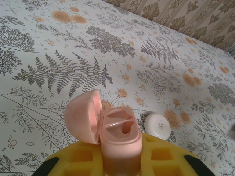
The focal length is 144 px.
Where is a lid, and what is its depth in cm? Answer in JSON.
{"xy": [83, 115], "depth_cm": 6.3}
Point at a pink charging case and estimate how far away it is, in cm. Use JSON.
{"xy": [119, 133], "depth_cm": 7.5}
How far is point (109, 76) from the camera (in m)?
0.282
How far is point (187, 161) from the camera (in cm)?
5.7
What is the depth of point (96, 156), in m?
0.063
